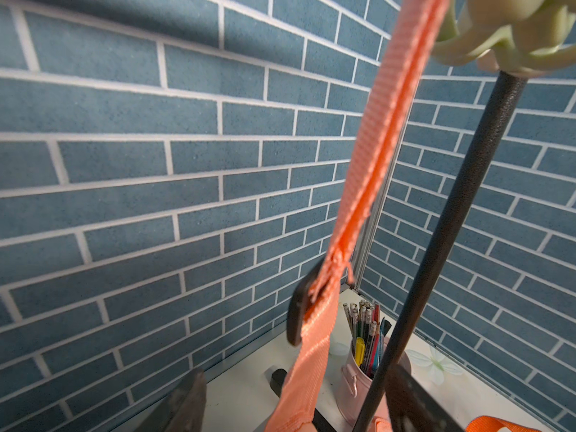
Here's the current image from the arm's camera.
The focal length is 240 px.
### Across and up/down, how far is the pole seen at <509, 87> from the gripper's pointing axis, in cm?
Right 13.2 centimeters, up 9.5 centimeters.

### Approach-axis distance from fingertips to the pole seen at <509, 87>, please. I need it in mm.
109 millimeters.

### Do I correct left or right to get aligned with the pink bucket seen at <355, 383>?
Right.

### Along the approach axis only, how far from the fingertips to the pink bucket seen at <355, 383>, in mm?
158 millimeters.

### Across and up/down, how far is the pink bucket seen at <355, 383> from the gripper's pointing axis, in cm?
Right 8.6 centimeters, down 25.5 centimeters.

